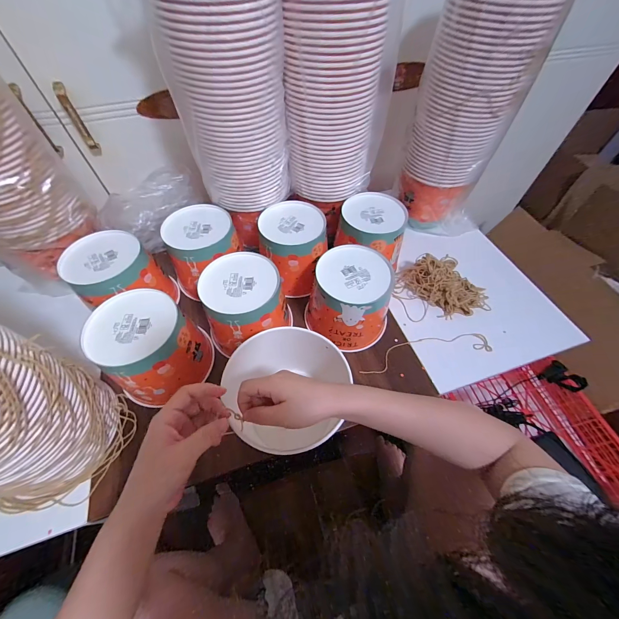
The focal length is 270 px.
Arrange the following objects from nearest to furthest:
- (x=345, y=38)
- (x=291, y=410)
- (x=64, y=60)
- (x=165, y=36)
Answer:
(x=291, y=410) → (x=165, y=36) → (x=345, y=38) → (x=64, y=60)

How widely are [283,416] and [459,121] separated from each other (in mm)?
583

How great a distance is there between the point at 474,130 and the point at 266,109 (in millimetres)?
382

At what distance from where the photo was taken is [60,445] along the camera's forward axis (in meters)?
0.345

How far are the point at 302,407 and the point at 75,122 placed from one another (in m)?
0.638

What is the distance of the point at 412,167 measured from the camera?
0.615 metres

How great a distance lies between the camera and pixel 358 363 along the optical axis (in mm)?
513

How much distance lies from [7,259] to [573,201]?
1.730 m

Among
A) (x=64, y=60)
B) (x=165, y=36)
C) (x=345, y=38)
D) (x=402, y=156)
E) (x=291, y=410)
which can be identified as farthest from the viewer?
(x=402, y=156)

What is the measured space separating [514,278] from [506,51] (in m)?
0.458

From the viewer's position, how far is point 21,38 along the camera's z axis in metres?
0.416

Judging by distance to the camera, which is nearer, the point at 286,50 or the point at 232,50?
the point at 232,50

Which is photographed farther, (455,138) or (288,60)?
(455,138)

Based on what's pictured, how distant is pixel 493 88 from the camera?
451 mm

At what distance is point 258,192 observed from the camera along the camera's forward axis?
0.511 meters

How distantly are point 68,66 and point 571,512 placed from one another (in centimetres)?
87.7

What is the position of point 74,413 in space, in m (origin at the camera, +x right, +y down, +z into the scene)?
(-0.309, 0.136, 0.361)

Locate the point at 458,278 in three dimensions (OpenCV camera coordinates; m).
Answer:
(0.324, -0.067, 0.596)

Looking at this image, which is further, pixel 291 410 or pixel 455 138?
pixel 455 138

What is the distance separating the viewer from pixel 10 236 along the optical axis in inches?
18.11

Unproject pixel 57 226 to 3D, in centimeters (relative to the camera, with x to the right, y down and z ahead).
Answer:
(-45.4, -14.9, 49.4)

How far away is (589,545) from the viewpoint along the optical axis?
0.740 ft

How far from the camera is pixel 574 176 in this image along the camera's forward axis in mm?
1188
